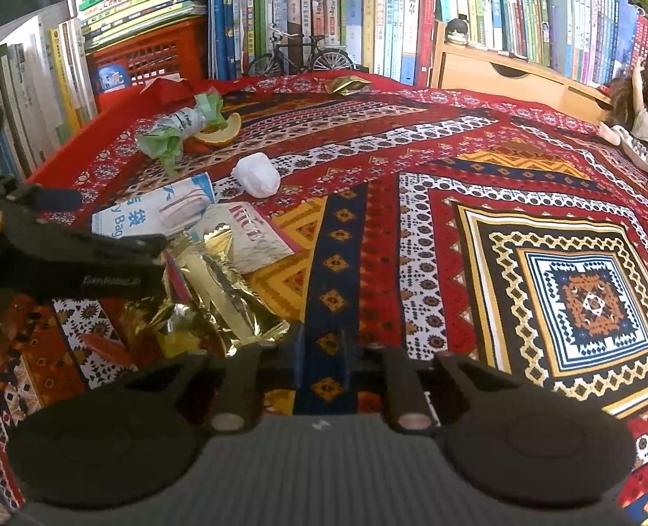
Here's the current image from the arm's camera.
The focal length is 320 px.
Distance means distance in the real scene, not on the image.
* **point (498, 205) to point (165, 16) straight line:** 20.6 inches
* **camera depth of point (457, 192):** 10.3 inches
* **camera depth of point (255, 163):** 9.4 inches
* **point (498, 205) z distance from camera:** 10.0 inches
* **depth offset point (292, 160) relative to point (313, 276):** 3.6 inches
